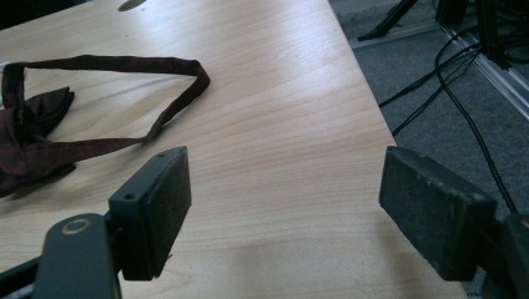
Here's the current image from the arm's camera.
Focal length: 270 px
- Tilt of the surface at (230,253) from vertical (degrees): 90 deg
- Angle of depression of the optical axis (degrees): 49 deg
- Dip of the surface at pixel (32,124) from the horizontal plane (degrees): 83 deg
